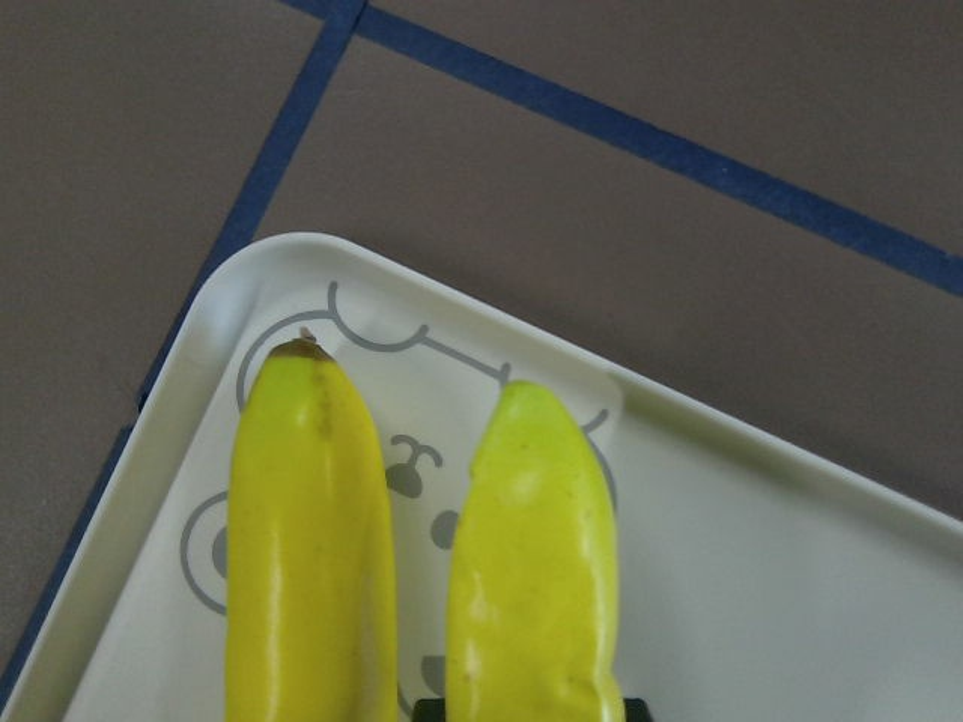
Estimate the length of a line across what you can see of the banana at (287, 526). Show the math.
True span ≈ 3.8 cm
Endpoints: (227, 526), (390, 526)
Span in the image = 390 - 227 = 163 px
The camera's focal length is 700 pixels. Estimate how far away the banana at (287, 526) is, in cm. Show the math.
Distance = focal length × true span / span in the image = 700 × 3.8 / 163 = 16.3 cm
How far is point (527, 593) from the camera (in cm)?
13.2
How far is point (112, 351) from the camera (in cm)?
21.0
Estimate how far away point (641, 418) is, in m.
0.186
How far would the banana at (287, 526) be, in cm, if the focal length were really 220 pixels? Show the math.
Distance = focal length × true span / span in the image = 220 × 3.8 / 163 = 5.1 cm
